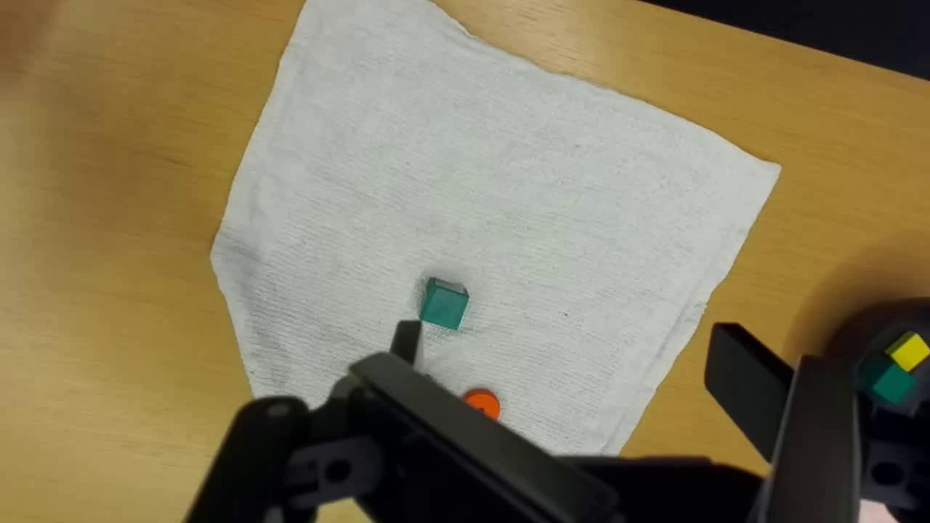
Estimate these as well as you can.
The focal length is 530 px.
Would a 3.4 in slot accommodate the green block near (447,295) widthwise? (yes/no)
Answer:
yes
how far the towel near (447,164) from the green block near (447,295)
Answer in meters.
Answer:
Around 0.108 m, point to point.
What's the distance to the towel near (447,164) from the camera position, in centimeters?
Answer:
About 44.0 cm from the camera.
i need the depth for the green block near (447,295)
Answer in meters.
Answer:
Somewhere near 0.440 m.
